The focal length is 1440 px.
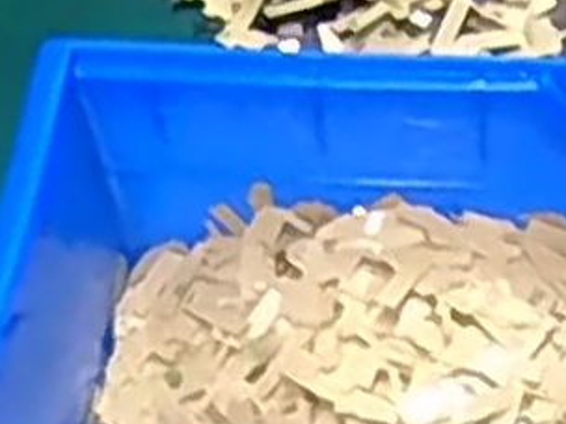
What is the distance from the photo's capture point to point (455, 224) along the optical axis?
34.2cm

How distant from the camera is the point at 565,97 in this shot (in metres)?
0.315

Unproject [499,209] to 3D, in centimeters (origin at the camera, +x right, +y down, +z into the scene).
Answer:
(5.2, -0.1, 34.2)

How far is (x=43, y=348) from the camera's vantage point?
0.342 m

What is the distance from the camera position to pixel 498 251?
0.339 meters

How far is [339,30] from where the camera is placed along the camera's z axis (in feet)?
1.374

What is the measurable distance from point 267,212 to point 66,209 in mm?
49

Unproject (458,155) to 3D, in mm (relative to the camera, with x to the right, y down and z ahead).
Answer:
(41, -13, 331)

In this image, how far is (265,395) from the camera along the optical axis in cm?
32.9

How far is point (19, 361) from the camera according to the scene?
1.105 ft

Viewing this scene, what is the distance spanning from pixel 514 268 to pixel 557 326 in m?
0.018

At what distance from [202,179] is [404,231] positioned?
0.165 feet

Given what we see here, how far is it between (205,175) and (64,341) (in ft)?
0.166

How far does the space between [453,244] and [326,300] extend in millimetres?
33

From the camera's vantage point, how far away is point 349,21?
419 mm

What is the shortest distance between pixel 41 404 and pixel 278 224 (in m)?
0.068

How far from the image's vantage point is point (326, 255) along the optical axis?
343mm

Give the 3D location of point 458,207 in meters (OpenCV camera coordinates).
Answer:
(0.042, -0.001, 0.343)
